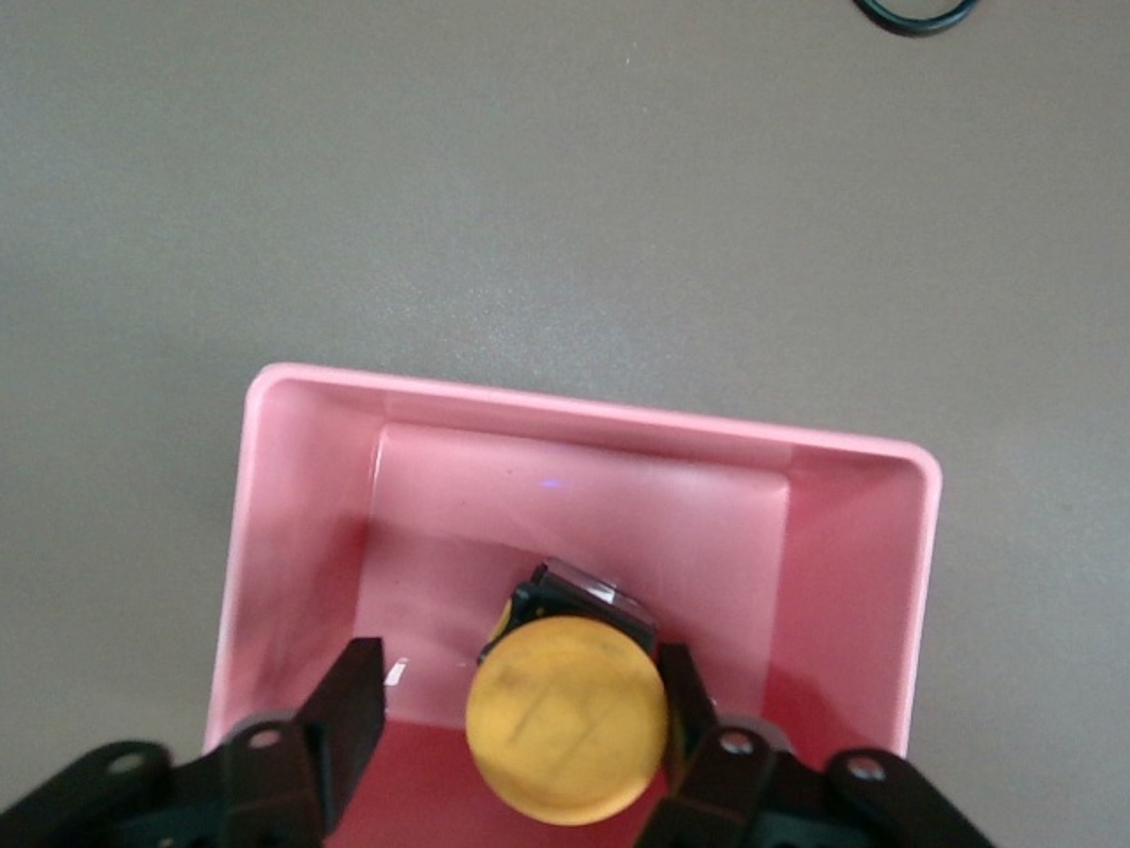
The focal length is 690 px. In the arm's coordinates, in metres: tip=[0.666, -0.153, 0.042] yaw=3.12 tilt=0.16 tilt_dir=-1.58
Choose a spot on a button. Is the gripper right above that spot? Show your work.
Button: at (565, 714)
Spot straight below the gripper: (524, 675)
Gap right in the image ≈ 0.010 m
Gap up in the image ≈ 0.005 m (measured in the arm's xy plane; from this camera angle, the point appears below the landing spot)
Image right, in the arm's axes = (cos(yaw), sin(yaw)) = (cos(3.12), sin(3.12)) = (-1.000, 0.022)
Image up, in the arm's axes = (-sin(yaw), cos(yaw)) = (-0.022, -1.000)
Move = gap right · image right + gap up · image up = 0.010 · (-1.000, 0.022) + 0.005 · (-0.022, -1.000) = (-0.010, -0.005) m
Goal = tip + move = (0.666, -0.153) + (-0.010, -0.005) = (0.656, -0.158) m
Length of the move = √((-0.010)² + (-0.005)²) = 0.011 m
Lined up (within 0.02 m)? 0.011 < 0.02, so yes
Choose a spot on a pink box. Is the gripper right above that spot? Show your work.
Pink box: at (583, 416)
Spot straight below the gripper: (524, 675)
Gap right in the image ≈ 0.015 m
Gap up in the image ≈ 0.061 m
Image right, in the arm's axes = (cos(yaw), sin(yaw)) = (cos(3.12), sin(3.12)) = (-1.000, 0.022)
Image up, in the arm's axes = (-sin(yaw), cos(yaw)) = (-0.022, -1.000)
Move = gap right · image right + gap up · image up = 0.015 · (-1.000, 0.022) + 0.061 · (-0.022, -1.000) = (-0.016, -0.061) m
Goal = tip + move = (0.666, -0.153) + (-0.016, -0.061) = (0.650, -0.214) m
Length of the move = √((-0.016)² + (-0.061)²) = 0.063 m
Lined up (within 0.02 m)? 0.063 ≥ 0.02, so no
